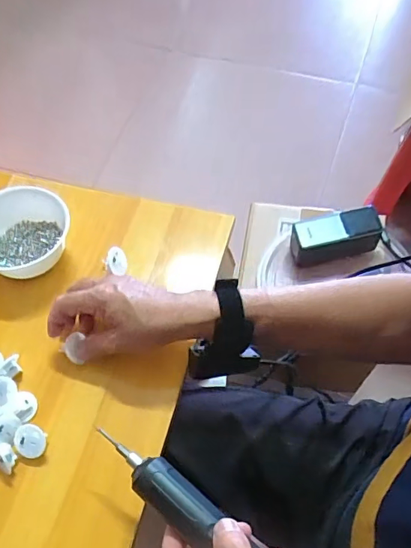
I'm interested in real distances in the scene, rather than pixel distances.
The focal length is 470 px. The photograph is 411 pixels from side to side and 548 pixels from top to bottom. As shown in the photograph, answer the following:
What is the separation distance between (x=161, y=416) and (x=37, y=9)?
166.7cm

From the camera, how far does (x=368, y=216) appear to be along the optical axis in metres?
0.745

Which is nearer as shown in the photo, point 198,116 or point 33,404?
point 33,404

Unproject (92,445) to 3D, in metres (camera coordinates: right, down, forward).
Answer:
(-0.112, 0.170, 0.429)

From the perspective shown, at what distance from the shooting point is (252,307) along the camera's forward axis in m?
0.430

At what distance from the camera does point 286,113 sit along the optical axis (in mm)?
1474

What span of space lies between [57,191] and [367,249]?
18.51 inches

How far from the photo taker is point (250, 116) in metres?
1.490

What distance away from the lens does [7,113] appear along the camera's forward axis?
195.8cm

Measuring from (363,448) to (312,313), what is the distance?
15.7 centimetres

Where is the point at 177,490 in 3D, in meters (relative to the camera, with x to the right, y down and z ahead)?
(-0.022, 0.172, 0.338)

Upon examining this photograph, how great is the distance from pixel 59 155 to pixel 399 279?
1.938 metres

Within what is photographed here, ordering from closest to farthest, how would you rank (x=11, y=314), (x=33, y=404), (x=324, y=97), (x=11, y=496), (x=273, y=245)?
(x=11, y=496)
(x=33, y=404)
(x=11, y=314)
(x=273, y=245)
(x=324, y=97)

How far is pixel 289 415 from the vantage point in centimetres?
48.6

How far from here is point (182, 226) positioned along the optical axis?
1.978ft

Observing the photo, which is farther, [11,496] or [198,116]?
[198,116]

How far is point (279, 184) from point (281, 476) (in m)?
1.320

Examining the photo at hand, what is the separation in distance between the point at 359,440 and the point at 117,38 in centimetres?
166.8

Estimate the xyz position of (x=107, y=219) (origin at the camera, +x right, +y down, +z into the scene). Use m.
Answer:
(-0.122, -0.057, 0.600)

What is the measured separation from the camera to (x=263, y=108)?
57.79 inches

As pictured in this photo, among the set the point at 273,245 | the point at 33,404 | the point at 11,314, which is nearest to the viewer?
the point at 33,404

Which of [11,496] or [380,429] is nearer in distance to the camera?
[11,496]

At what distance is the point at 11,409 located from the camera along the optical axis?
439mm
